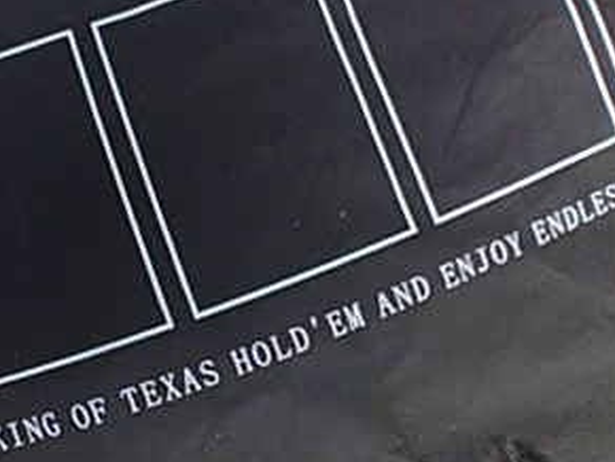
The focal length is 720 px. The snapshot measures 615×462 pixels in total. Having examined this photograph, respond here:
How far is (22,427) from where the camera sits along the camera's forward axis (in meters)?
0.19

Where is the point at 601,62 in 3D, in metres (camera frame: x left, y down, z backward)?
(-0.099, -0.052, -0.222)

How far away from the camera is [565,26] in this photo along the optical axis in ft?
0.73

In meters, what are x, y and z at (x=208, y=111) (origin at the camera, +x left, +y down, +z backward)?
(0.029, -0.035, -0.209)

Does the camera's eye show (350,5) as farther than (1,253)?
Yes

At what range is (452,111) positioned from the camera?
8.60 inches

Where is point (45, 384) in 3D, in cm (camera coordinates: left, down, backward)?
(7.3, 4.6, -19.6)

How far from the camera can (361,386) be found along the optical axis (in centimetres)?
20.8

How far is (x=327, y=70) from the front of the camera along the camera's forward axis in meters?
0.21

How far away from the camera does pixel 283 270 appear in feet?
0.68

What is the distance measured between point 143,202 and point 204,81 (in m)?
0.04

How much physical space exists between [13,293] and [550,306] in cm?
16.1

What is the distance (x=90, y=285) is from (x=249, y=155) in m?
0.06

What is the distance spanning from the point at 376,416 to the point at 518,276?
6.0 centimetres

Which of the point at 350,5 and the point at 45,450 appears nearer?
the point at 45,450

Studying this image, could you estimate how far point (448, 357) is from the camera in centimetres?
21.2

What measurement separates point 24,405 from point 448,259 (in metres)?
0.13

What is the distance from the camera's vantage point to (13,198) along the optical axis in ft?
0.65

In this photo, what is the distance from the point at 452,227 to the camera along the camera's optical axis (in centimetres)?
21.6

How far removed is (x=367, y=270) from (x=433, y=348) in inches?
1.22

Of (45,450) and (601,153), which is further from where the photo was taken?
(601,153)
